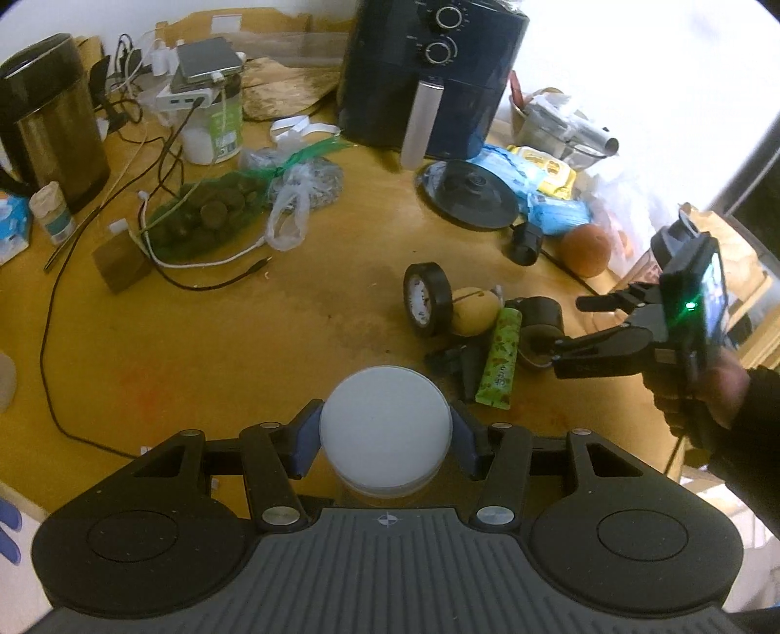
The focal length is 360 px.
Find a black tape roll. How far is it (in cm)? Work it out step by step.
Location: (427, 298)
Edges: (423, 263), (433, 336)
Size in the image = sqrt((433 - 423)^2 + (336 - 263)^2) = 74 px
Physical size: about 6.9 cm
Depth = focal length * physical size / size in the image = 360 * 6.9 / 74 = 33.6 cm
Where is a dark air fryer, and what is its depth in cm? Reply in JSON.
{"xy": [434, 73], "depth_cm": 40.3}
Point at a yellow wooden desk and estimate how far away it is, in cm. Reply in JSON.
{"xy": [220, 342], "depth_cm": 33.0}
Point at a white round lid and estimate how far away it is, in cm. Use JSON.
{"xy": [385, 420], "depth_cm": 12.4}
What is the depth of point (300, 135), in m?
0.477
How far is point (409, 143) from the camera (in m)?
0.444
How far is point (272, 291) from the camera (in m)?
0.369
